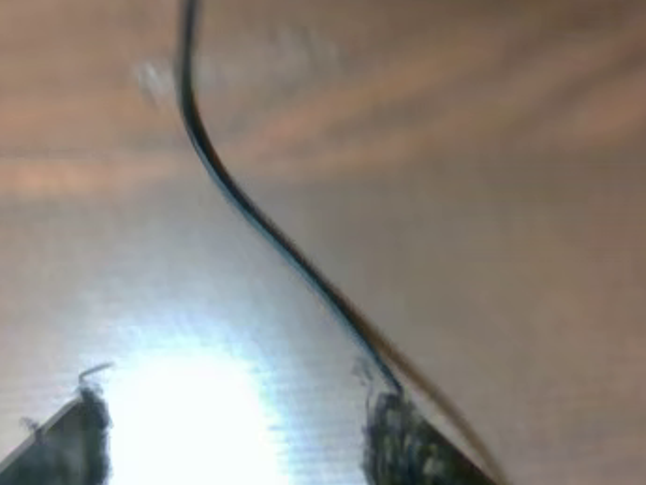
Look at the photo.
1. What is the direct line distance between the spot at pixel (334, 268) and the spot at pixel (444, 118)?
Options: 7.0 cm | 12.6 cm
7.0 cm
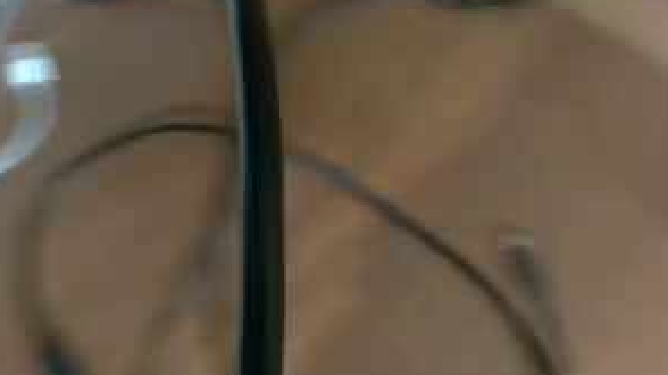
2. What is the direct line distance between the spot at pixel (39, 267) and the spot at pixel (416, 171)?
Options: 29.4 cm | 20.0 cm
20.0 cm
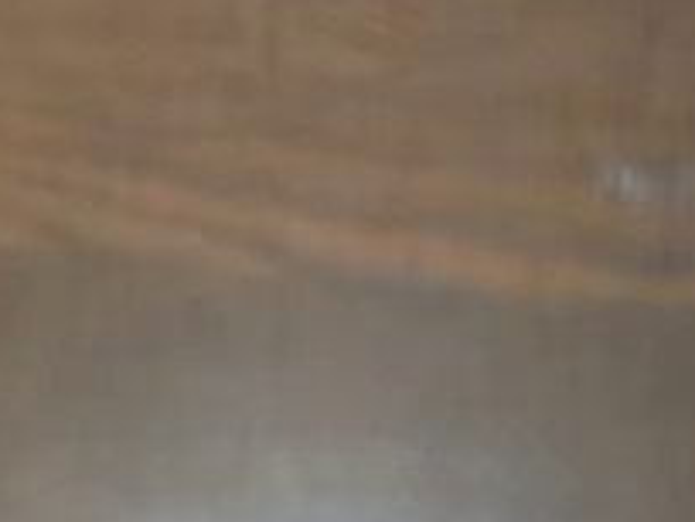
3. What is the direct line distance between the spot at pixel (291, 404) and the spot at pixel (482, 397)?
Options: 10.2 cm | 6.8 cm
6.8 cm
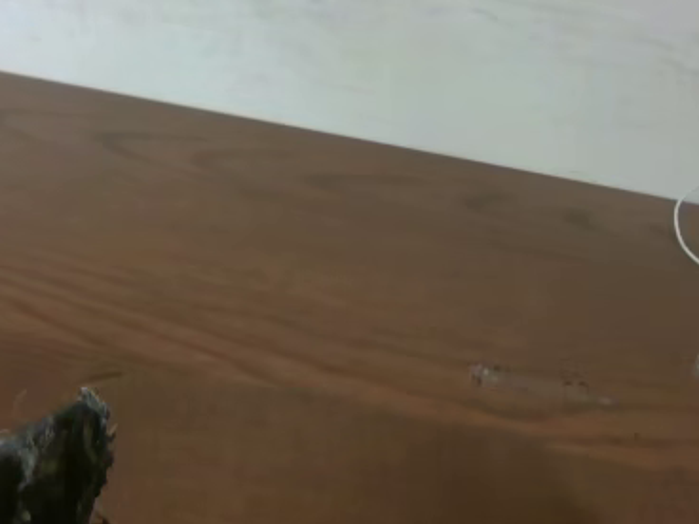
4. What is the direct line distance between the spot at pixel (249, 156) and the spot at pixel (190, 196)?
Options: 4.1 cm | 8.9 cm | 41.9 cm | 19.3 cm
8.9 cm
